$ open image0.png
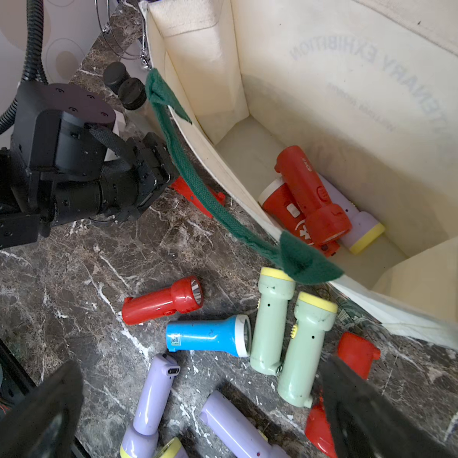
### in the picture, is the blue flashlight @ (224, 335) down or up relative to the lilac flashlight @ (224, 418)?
up

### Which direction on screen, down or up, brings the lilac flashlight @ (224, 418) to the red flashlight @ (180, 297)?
up

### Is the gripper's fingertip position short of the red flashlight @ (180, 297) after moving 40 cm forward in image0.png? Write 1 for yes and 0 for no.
0

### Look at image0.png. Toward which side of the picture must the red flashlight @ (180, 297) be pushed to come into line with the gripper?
right

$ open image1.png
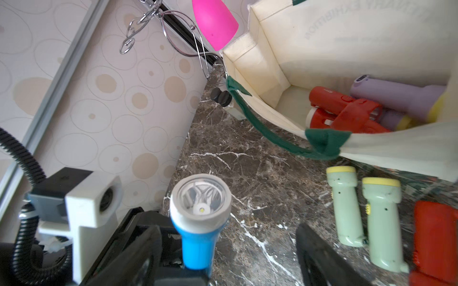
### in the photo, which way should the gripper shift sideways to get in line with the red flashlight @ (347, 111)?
right

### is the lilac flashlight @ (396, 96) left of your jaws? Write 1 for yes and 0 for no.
0

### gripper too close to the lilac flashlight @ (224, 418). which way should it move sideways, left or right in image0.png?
left

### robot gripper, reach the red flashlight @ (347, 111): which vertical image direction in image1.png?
up

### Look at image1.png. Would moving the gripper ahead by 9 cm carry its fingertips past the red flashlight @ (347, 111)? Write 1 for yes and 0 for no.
0

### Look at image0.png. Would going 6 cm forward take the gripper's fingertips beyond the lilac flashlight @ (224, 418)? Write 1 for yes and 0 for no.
0

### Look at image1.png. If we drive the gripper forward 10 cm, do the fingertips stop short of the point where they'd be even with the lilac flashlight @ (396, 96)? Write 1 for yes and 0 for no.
1

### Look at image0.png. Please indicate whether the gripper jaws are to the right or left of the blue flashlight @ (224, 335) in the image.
left

